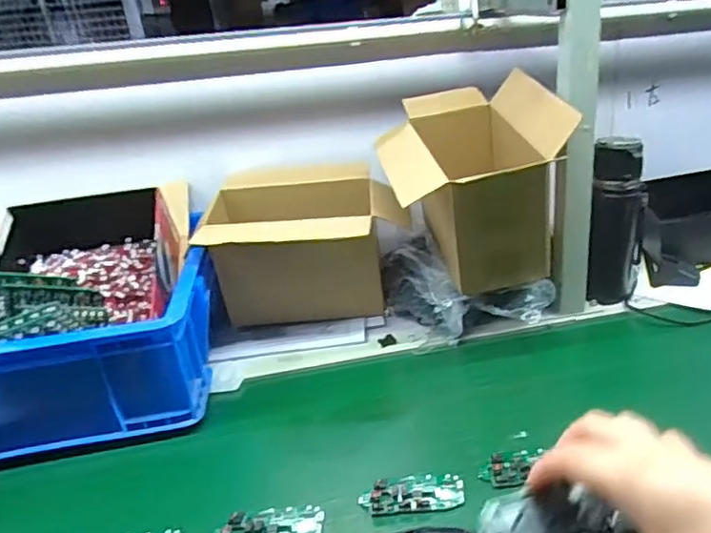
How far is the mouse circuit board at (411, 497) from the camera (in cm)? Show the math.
Endpoints: (357, 499), (464, 490)
Physical size ~ 10.5 cm
Apparent size = sqrt((464 - 357)**2 + (499 - 490)**2) = 107 px
Focal length ~ 600 px
Depth = focal length * physical size / apparent size = 600 * 10.5 / 107 = 58.9 cm
